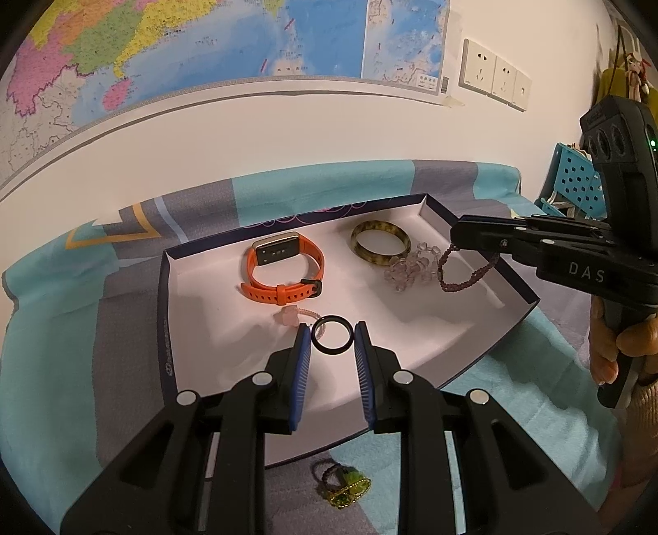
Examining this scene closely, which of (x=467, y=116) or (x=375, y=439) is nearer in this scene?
(x=375, y=439)

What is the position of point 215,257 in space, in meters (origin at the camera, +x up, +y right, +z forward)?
(0.007, -0.106, 0.216)

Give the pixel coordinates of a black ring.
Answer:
[332, 336]

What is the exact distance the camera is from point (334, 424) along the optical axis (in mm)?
134

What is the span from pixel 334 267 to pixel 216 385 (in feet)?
0.46

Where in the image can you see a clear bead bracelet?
(407, 268)

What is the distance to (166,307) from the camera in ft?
0.53

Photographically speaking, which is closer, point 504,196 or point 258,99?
point 258,99

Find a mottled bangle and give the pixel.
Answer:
[381,243]

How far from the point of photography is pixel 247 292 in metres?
0.19

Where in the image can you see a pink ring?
(296,317)

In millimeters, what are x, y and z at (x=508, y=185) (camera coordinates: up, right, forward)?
(184, 410, 458)

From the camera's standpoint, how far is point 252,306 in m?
0.19

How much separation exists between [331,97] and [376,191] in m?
0.14

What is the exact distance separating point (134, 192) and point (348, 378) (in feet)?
0.96

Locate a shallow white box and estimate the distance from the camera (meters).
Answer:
[411,329], 0.187 meters

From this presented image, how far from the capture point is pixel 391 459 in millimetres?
118

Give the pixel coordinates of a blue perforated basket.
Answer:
(576,181)

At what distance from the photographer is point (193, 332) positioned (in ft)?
0.55

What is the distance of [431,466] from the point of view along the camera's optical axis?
41mm

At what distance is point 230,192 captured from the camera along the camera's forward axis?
0.26 meters

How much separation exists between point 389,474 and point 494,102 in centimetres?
55.5

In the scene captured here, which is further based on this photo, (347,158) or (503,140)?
(503,140)
